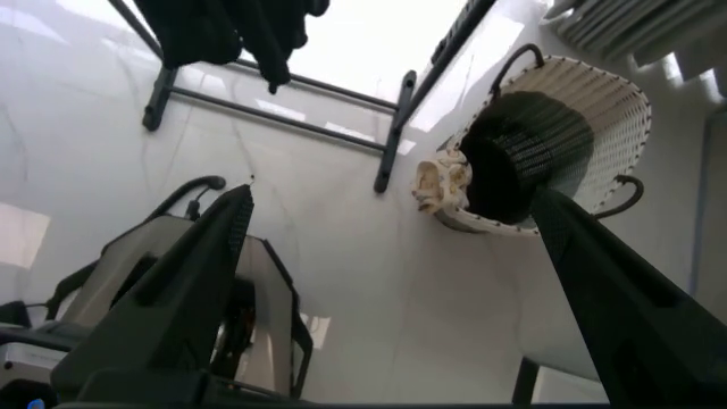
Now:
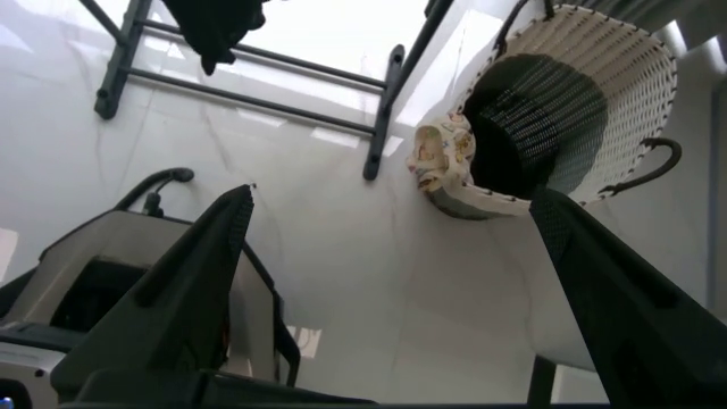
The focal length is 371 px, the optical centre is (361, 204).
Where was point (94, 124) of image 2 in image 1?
[141, 136]
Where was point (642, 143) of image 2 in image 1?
[615, 179]
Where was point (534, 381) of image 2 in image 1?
[519, 382]
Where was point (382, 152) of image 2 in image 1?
[391, 168]
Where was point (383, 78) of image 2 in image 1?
[396, 101]
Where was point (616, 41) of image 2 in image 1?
[600, 86]
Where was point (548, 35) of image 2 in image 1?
[540, 79]
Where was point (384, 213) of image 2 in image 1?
[391, 222]
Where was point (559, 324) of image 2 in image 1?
[546, 330]
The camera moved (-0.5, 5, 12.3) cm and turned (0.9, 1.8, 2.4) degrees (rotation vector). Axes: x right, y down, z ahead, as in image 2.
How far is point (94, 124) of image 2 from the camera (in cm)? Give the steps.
In image 1: (141, 136)
Lens distortion: small
Corrected for the turn = (141, 136) rotated by (-0.9, -1.8, -2.4) degrees = (123, 150)
Parallax in x = 123 − 94 = 29 px
Pixels from centre = 123 − 361 = -238 px
Depth = (focal length × move right − pixels from centre × move ahead) / parallax = (371 × (-0.5) − (-238) × 12.3) / 29 = (-185.5 − (-2927.4)) / 29 = 2741.9 / 29 = 94.5 cm
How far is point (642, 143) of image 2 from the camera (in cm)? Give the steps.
In image 1: (615, 179)
Lens distortion: small
Corrected for the turn = (615, 179) rotated by (-0.9, -1.8, -2.4) degrees = (597, 175)
Parallax in x = 597 − 642 = -45 px
Pixels from centre = 597 − 361 = 236 px
Depth = (focal length × move right − pixels from centre × move ahead) / parallax = (371 × (-0.5) − 236 × 12.3) / (-45) = (-185.5 − 2902.8) / (-45) = -3088.3 / (-45) = 68.6 cm
